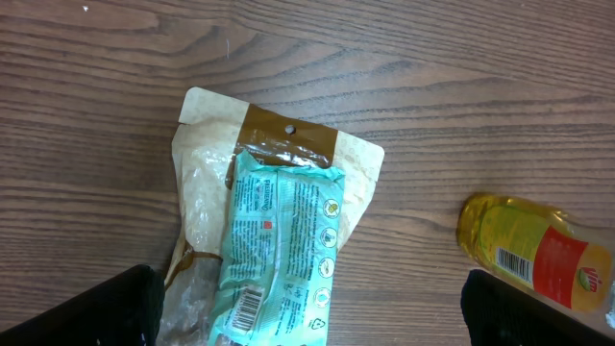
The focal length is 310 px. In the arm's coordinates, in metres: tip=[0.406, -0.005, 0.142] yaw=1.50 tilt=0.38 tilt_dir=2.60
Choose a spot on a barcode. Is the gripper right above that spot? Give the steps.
Barcode: pixel (515, 264)
Going straight down, the gripper lands at: (277, 206)
Offset right in the picture ≈ 0.172 m
Offset up in the picture ≈ -0.046 m
Picture right, in the arm's axes = (cos(yaw), sin(yaw)) = (cos(1.50), sin(1.50)) = (0.071, 0.997)
Picture up, in the arm's axes = (-sin(yaw), cos(yaw)) = (-0.997, 0.071)
Move = offset right * picture right + offset up * picture up = 0.172 * (0.071, 0.997) + (-0.046) * (-0.997, 0.071) = (0.058, 0.168) m
Target = tip + move = (0.406, -0.005) + (0.058, 0.168) = (0.464, 0.163) m
Distance to move = sqrt(0.058^2 + 0.168^2) = 0.178 m
Lined up (within 0.02 m)? 0.178 >= 0.02, so no
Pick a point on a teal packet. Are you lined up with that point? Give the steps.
Teal packet: pixel (270, 311)
Going straight down, the gripper lands at: (277, 206)
Offset right in the picture ≈ -0.005 m
Offset up in the picture ≈ -0.066 m
Picture right, in the arm's axes = (cos(yaw), sin(yaw)) = (cos(1.50), sin(1.50)) = (0.071, 0.997)
Picture up, in the arm's axes = (-sin(yaw), cos(yaw)) = (-0.997, 0.071)
Move = offset right * picture right + offset up * picture up = -0.005 * (0.071, 0.997) + (-0.066) * (-0.997, 0.071) = (0.065, -0.010) m
Target = tip + move = (0.406, -0.005) + (0.065, -0.010) = (0.471, -0.015) m
Distance to move = sqrt(0.065^2 + (-0.010)^2) = 0.066 m
Lined up (within 0.02 m)? 0.066 >= 0.02, so no
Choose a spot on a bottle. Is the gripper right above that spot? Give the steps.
Bottle: pixel (541, 251)
Going straight down, the gripper lands at: (277, 206)
Offset right in the picture ≈ 0.177 m
Offset up in the picture ≈ -0.032 m
Picture right, in the arm's axes = (cos(yaw), sin(yaw)) = (cos(1.50), sin(1.50)) = (0.071, 0.997)
Picture up, in the arm's axes = (-sin(yaw), cos(yaw)) = (-0.997, 0.071)
Move = offset right * picture right + offset up * picture up = 0.177 * (0.071, 0.997) + (-0.032) * (-0.997, 0.071) = (0.044, 0.174) m
Target = tip + move = (0.406, -0.005) + (0.044, 0.174) = (0.450, 0.169) m
Distance to move = sqrt(0.044^2 + 0.174^2) = 0.179 m
Lined up (within 0.02 m)? 0.179 >= 0.02, so no
